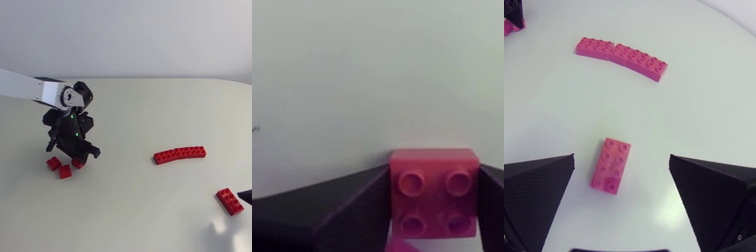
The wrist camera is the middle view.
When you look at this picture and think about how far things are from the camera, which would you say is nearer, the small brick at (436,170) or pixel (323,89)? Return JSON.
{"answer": "small brick at (436,170)"}
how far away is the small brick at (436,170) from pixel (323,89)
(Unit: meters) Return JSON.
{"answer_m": 0.058}
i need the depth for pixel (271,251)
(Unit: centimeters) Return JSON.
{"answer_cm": 4.8}
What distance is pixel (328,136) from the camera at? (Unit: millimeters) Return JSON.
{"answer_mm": 125}
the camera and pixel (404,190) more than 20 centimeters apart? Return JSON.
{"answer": false}
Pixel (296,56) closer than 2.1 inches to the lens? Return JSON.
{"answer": false}
